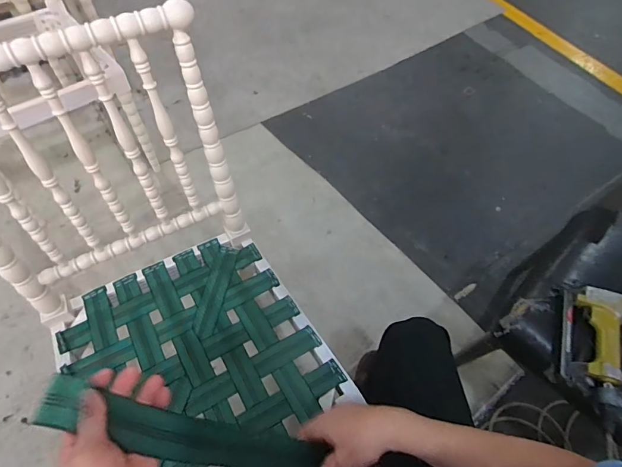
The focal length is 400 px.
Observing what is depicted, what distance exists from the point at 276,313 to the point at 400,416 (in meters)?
0.347

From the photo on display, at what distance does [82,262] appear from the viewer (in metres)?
0.733

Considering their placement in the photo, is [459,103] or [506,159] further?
[459,103]

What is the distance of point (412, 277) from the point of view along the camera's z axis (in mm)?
1303

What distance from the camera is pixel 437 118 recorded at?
182.2 centimetres

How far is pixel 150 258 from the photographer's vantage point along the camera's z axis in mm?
1352

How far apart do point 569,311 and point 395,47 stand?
1518 millimetres

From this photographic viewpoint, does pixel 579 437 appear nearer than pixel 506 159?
Yes

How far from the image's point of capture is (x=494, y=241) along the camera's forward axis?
138.2cm

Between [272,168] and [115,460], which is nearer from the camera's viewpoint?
[115,460]

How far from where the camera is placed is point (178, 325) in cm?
77.5

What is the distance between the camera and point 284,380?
716 millimetres

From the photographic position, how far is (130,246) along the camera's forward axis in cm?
75.7

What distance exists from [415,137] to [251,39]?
2.917ft

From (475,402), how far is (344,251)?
0.586m

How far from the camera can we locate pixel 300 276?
132.6cm

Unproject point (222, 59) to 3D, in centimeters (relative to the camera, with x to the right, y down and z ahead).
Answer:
(-39.6, -78.3, 181.5)

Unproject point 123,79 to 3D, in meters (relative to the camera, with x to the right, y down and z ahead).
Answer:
(-0.267, -0.219, 0.576)

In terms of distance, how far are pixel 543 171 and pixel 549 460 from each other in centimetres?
135.3

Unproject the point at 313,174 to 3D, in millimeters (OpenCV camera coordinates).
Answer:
(11, -220, 1495)

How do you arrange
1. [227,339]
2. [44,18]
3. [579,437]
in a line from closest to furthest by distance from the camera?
1. [227,339]
2. [579,437]
3. [44,18]

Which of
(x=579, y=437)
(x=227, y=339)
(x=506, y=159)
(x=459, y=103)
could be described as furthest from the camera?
(x=459, y=103)

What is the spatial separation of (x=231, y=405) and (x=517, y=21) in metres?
2.300
